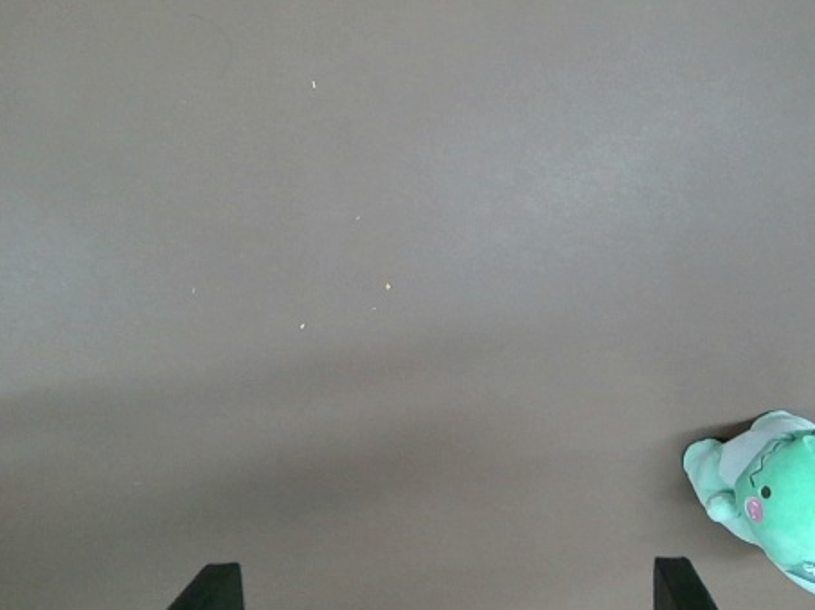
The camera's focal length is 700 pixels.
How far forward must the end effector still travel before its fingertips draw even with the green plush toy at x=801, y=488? 26.5 cm
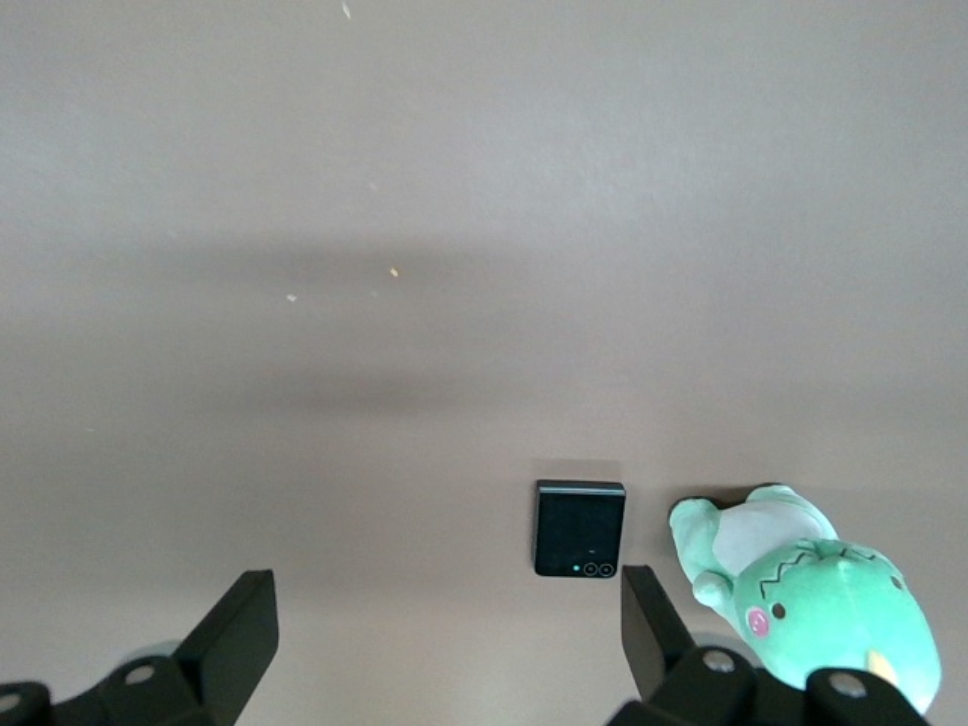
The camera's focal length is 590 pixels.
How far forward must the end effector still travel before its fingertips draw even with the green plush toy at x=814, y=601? 14.9 cm
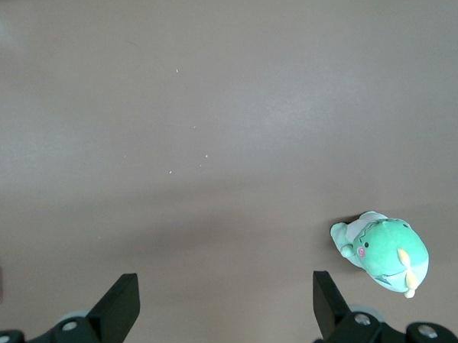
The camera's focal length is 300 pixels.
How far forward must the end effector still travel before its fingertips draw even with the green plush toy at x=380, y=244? 26.8 cm
